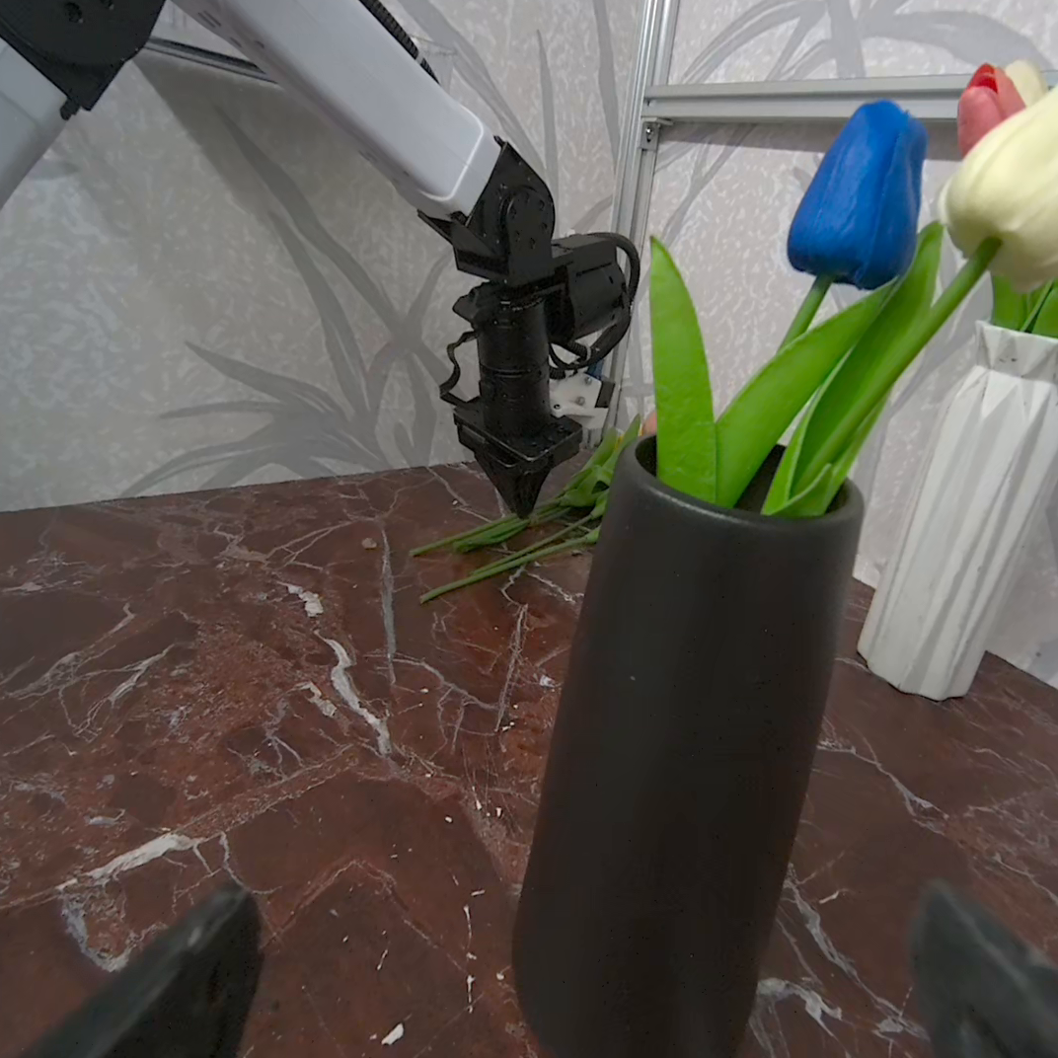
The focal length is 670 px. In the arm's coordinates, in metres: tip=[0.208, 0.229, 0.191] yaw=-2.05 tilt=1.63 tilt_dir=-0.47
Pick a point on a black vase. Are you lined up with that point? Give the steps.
Black vase: pixel (679, 759)
Where the gripper would land if lowered vertically: below the picture
Error right in the picture ≈ 0.036 m
Error up in the picture ≈ 0.082 m
Picture right, in the arm's axes = (cos(yaw), sin(yaw)) = (cos(-2.05), sin(-2.05)) = (-0.461, -0.887)
Picture up, in the arm's axes = (-sin(yaw), cos(yaw)) = (0.887, -0.461)
Move = error right · picture right + error up · picture up = 0.036 · (-0.461, -0.887) + 0.082 · (0.887, -0.461) = (0.056, -0.070) m
New position = tip + move = (0.208, 0.229) + (0.056, -0.070) = (0.264, 0.159) m
Distance to move = √(0.056² + (-0.070)²) = 0.090 m
Lined up (within 0.02 m)? 0.090 ≥ 0.02, so no
